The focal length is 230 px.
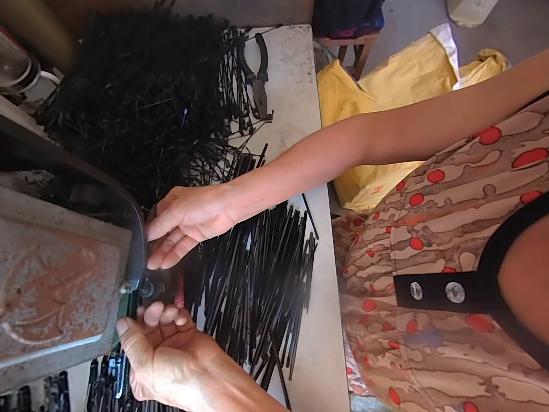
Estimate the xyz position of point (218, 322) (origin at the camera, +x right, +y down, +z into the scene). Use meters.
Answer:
(-0.073, 0.151, 0.304)

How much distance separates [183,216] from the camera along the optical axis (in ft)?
0.83

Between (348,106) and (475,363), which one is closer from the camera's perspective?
(475,363)

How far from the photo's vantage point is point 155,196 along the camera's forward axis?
12.86 inches

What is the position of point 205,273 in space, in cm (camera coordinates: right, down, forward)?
(-9.6, 9.3, 32.5)

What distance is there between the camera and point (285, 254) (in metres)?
0.32

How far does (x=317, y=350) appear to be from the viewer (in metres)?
0.29

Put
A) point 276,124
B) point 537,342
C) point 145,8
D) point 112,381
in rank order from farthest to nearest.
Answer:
point 145,8
point 276,124
point 112,381
point 537,342

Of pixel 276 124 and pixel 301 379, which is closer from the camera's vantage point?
pixel 301 379

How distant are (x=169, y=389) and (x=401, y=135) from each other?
33.4cm

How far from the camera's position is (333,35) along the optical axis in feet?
2.78

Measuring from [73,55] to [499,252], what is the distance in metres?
0.66

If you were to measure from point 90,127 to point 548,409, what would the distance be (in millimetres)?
525

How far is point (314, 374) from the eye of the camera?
282 millimetres

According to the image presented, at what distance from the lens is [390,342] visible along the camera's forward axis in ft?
0.73

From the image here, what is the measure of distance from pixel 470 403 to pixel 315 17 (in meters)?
1.00

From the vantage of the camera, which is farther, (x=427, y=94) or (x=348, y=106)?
(x=427, y=94)

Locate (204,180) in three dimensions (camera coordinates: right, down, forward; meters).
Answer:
(-0.110, -0.040, 0.366)

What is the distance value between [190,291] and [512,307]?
0.32 meters

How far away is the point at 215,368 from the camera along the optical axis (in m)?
0.21

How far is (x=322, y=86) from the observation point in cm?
64.1

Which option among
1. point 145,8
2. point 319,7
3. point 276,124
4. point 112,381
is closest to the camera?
point 112,381

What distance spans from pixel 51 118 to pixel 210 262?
349 millimetres
